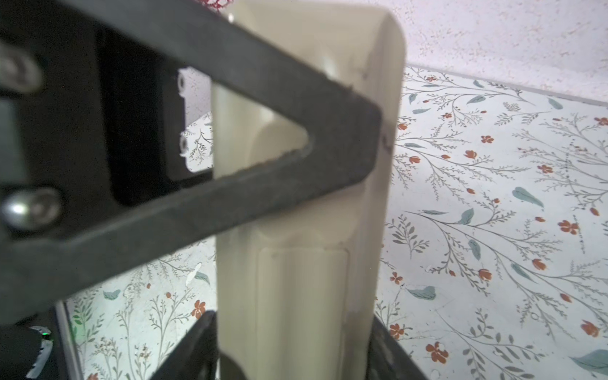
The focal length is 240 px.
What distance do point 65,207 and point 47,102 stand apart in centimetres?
1.7

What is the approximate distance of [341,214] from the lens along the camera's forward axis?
6.2cm

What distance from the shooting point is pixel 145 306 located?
299mm

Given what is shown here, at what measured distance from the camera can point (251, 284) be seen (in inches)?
2.59

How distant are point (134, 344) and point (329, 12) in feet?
1.196

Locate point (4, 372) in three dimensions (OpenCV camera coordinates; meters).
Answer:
(-0.309, 0.176, 0.232)

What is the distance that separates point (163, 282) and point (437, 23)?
0.645 meters

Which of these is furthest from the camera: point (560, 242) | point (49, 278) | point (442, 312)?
point (560, 242)

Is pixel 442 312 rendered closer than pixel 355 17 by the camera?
No

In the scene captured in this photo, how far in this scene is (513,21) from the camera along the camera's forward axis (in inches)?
16.77

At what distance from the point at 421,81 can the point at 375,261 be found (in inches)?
20.43

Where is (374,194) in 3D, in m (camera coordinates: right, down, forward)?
(0.018, 0.001, 0.064)

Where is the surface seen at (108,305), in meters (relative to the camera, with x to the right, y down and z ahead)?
(-0.260, 0.144, 0.306)

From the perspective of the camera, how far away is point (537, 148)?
13.98 inches

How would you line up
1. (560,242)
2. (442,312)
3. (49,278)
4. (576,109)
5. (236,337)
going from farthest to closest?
(576,109), (560,242), (442,312), (236,337), (49,278)

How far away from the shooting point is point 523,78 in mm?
447

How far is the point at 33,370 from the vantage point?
0.253 m

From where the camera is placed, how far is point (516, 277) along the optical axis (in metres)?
0.264

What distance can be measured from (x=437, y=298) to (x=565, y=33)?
17.59 inches

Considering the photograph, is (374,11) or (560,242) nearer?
(374,11)

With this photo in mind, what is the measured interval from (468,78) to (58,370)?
742 mm

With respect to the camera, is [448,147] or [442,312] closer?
[442,312]

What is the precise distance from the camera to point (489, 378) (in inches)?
8.67
